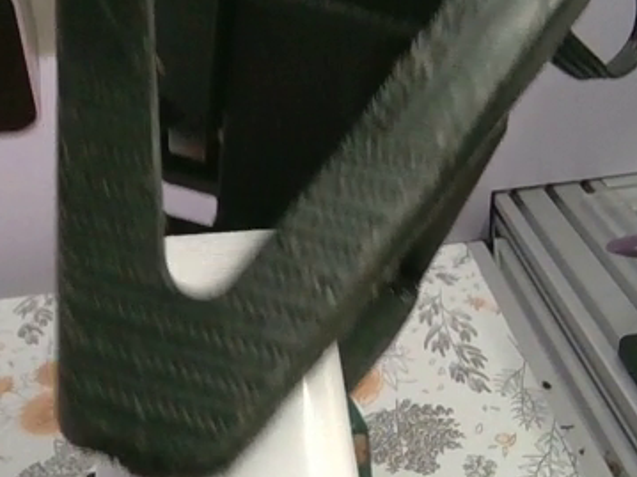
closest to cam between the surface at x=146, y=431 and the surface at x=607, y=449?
the surface at x=146, y=431
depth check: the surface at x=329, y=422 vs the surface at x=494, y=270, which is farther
the surface at x=494, y=270
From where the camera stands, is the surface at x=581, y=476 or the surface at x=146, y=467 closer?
the surface at x=146, y=467
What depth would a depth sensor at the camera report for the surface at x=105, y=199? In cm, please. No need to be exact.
6 cm
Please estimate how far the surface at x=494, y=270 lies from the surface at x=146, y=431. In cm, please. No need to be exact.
55 cm
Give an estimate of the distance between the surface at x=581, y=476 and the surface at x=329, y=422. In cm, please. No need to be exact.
38 cm
